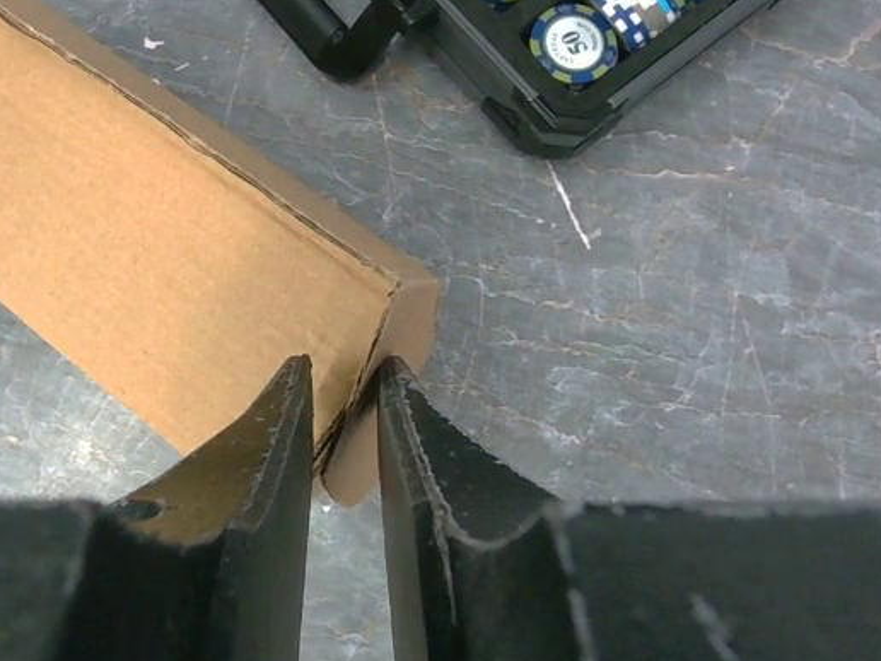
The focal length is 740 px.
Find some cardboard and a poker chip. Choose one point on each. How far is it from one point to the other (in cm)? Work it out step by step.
Cardboard: at (176, 263), depth: about 17.4 cm
Poker chip: at (574, 38), depth: about 33.7 cm
Offset in the image plane: about 18.0 cm
Depth offset = 33.7 - 17.4 = 16.3 cm
Straight-line distance = sqrt(offset in the image plane^2 + depth offset^2) = sqrt(18.0^2 + 16.3^2) = 24.3 cm
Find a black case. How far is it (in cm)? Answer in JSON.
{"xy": [554, 118], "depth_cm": 32.2}
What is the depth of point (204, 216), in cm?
17.3
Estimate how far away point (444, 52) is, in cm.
36.3
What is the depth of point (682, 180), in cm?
37.6
